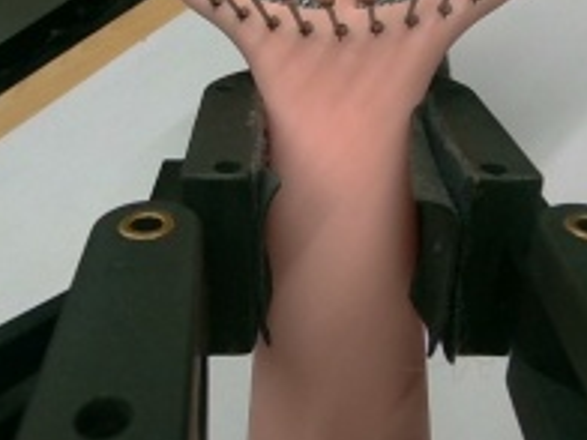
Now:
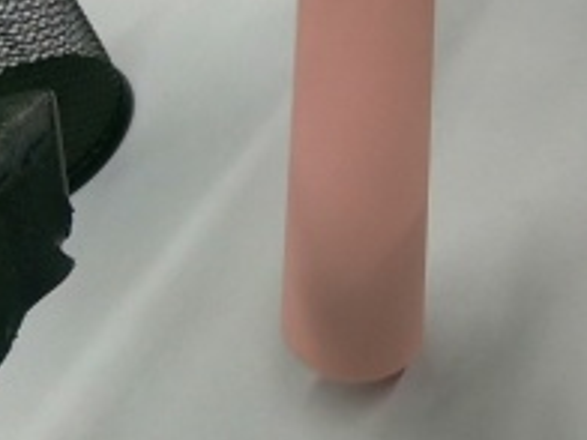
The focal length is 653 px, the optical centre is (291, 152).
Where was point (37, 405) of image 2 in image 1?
hidden
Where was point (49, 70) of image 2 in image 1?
hidden
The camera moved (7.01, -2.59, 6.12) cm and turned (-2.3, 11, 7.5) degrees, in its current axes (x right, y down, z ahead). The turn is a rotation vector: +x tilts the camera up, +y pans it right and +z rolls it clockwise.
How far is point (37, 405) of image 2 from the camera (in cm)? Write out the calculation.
Same point in image 1: hidden, so can't triangulate
Depth by eye ≈ 16.5 cm
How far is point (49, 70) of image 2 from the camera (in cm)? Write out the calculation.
Same point in image 1: hidden, so can't triangulate
Depth by eye ≈ 19.9 cm
